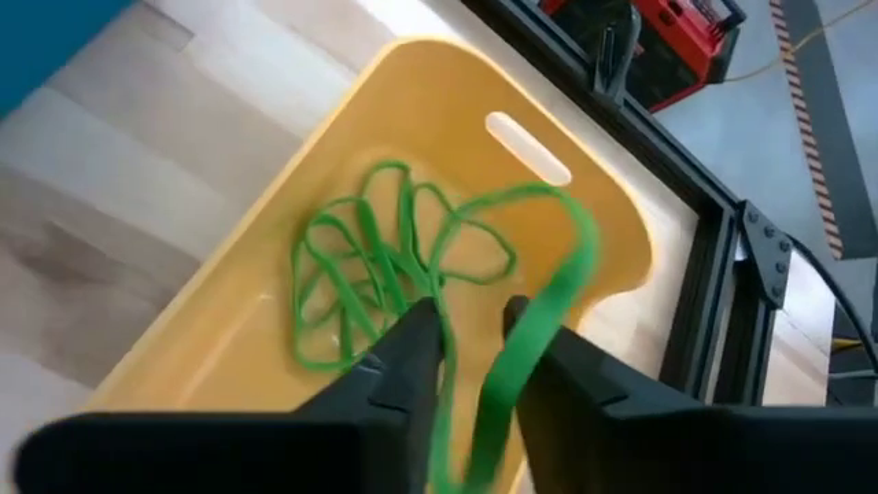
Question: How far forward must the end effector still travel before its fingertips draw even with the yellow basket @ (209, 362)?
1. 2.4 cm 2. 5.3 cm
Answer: 2.

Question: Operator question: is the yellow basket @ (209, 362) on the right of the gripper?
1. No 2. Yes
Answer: 1.

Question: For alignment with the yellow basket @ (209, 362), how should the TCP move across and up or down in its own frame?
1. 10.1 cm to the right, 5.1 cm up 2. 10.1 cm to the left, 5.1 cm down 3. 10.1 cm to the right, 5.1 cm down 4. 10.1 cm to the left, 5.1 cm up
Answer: 2.

